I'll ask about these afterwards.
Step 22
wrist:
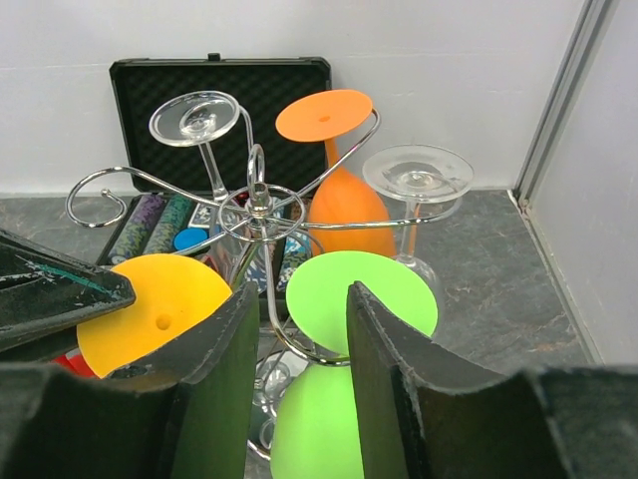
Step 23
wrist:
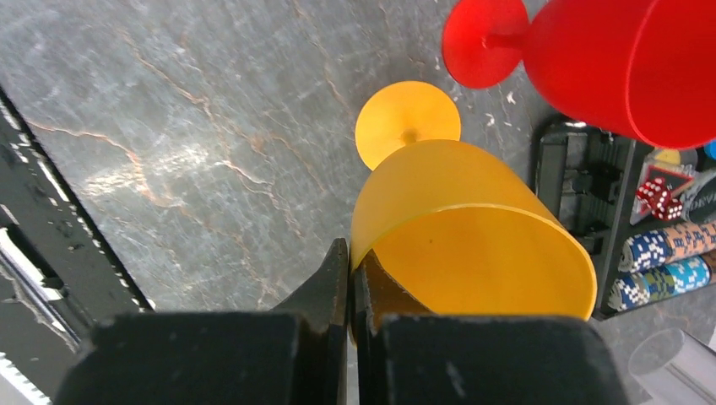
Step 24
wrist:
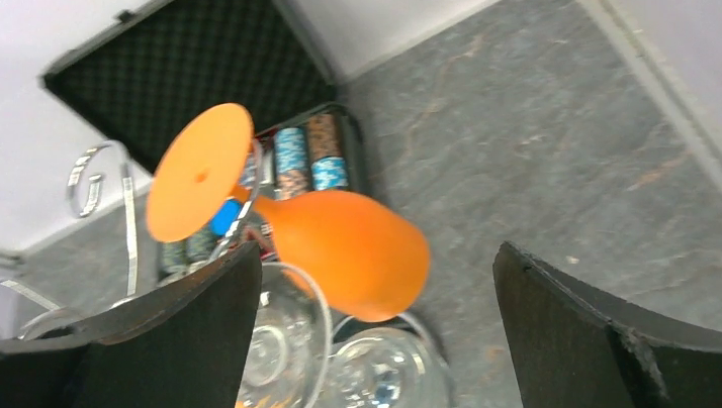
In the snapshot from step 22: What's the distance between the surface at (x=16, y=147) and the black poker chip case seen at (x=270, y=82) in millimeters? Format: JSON {"estimate_mm": 514}
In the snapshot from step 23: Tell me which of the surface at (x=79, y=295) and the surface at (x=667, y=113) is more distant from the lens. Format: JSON {"estimate": "surface at (x=79, y=295)"}
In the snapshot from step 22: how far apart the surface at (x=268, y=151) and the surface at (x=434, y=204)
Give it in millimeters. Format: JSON {"estimate_mm": 465}
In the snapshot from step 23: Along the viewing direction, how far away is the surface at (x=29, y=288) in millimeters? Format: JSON {"estimate_mm": 280}
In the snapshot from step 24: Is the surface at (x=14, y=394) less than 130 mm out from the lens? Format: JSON {"estimate": true}
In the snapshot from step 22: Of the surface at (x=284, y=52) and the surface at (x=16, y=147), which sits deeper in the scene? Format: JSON {"estimate": "surface at (x=16, y=147)"}
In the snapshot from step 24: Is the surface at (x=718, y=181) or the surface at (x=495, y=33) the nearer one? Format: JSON {"estimate": "surface at (x=718, y=181)"}
